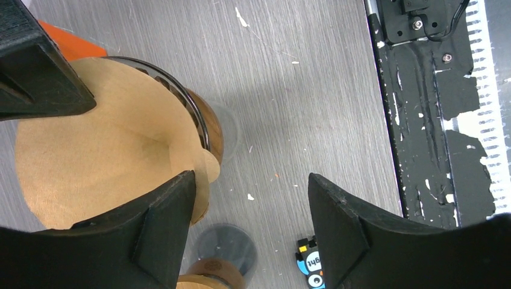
how far ahead of the gripper tips is the brown paper coffee filter at column 96, row 156 along its axis
[mm] Answer in a sentence.
Answer: Looking down the gripper's axis, the fingertips are behind the brown paper coffee filter at column 96, row 156 by 16 millimeters.
In this wrist-cam shot, is the brown paper coffee filter at column 96, row 156 on the left or the right side of the fingers? Answer in a sentence.
Answer: Relative to the gripper, the brown paper coffee filter at column 96, row 156 is on the left.
